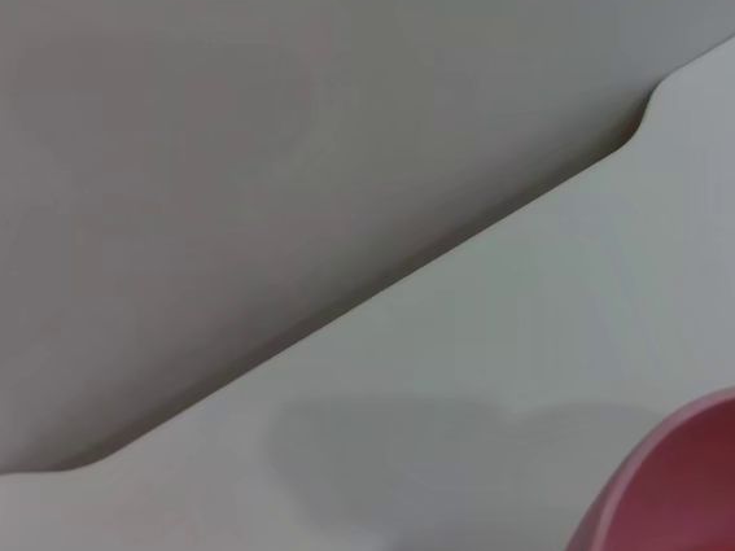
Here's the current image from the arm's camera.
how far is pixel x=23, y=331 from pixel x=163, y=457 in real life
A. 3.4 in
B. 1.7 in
A.

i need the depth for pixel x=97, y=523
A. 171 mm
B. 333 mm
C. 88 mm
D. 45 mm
B.

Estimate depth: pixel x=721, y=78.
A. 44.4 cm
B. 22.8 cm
A.

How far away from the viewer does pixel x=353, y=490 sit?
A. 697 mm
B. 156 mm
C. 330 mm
C.

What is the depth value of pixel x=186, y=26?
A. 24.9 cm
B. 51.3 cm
A.

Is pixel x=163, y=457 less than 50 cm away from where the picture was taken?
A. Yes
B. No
A.

